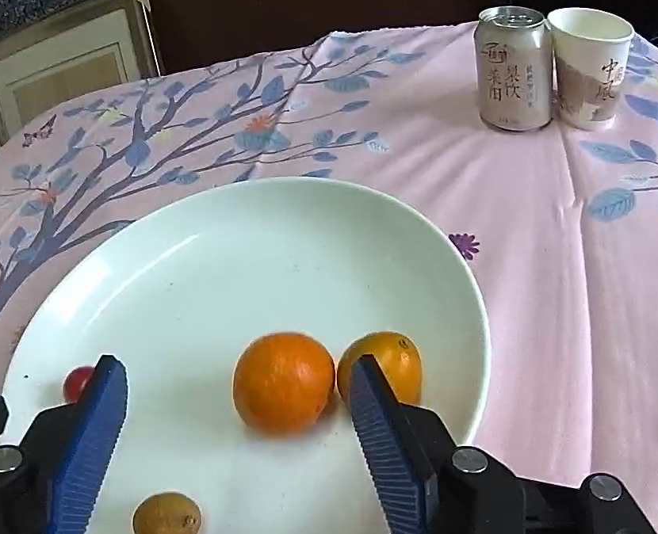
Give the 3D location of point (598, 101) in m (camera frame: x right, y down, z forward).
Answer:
(0.217, -0.123, 0.327)

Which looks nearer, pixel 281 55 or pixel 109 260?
pixel 109 260

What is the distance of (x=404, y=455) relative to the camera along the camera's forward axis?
8.6cm

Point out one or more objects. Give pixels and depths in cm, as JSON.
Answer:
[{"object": "drink can", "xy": [513, 71], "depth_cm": 33.2}, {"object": "paper cup", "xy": [591, 71], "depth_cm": 31.1}, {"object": "white plate", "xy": [238, 194], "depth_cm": 31.8}, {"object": "small yellowish fruit", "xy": [166, 523], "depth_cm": 17.0}]

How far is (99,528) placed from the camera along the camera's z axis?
184 mm

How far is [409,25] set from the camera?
3.390ft

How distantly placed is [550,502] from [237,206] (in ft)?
0.898

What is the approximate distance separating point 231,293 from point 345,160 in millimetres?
153

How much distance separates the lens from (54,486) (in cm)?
6.7

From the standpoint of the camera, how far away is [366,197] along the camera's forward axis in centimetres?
28.8

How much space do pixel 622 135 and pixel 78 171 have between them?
0.518m

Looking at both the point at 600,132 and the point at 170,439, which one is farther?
the point at 600,132

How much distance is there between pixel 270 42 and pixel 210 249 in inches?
37.20

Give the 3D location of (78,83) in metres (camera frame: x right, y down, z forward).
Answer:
(-0.664, -0.499, 1.128)

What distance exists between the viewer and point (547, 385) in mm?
217

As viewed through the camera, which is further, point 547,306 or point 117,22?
point 117,22

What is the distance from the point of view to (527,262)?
274 millimetres

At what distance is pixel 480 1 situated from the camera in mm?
967
